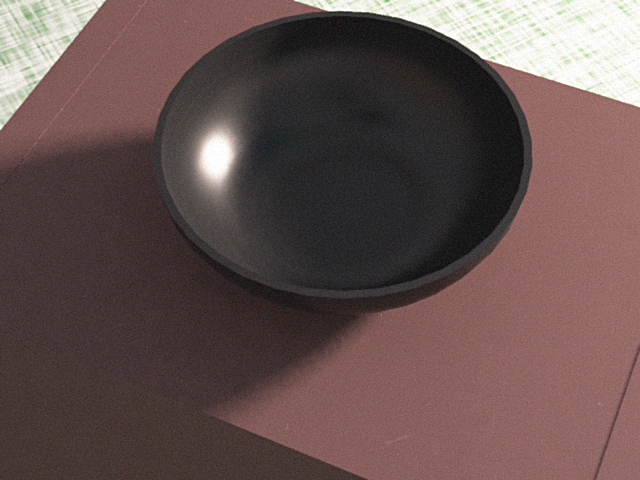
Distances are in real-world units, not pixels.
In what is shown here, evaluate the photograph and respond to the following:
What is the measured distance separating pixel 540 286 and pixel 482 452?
0.243ft

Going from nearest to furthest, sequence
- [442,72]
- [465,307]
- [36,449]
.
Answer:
[465,307] < [442,72] < [36,449]

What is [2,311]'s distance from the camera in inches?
17.65

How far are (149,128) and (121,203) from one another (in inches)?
1.59

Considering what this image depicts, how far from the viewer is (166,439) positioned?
1.496 feet

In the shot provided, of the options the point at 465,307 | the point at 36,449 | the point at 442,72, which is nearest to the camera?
the point at 465,307

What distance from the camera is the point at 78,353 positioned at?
437 mm

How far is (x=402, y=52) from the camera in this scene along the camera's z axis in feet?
1.59

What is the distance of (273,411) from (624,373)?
12.6cm

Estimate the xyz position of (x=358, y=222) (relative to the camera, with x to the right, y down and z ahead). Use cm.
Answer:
(1.5, -0.7, 46.8)

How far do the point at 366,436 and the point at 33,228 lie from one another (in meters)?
0.16

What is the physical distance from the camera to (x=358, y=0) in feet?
3.87

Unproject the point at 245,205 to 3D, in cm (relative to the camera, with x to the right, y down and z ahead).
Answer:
(-2.9, -1.3, 47.2)

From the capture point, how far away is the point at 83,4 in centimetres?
117.6

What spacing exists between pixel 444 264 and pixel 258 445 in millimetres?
94

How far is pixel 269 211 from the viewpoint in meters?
0.47

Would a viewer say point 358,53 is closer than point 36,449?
Yes

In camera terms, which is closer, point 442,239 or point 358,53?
point 442,239

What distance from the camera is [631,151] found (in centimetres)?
49.5

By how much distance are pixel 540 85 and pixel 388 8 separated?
67.5 cm

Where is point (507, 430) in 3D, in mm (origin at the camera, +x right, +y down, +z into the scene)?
(65, 66, 419)

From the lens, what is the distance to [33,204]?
478mm

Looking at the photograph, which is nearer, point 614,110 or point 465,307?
point 465,307
